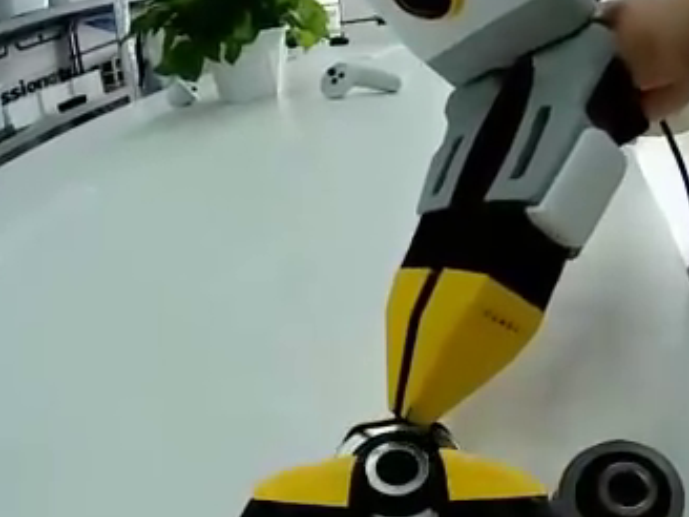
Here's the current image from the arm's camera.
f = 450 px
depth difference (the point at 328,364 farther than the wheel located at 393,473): 7.1 centimetres
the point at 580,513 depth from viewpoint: 9.7 centimetres
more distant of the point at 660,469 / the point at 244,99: the point at 244,99
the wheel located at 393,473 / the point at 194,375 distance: 11.3 centimetres
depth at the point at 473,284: 11.3 centimetres
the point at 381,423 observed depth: 13.6 centimetres
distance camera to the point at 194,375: 19.5 centimetres
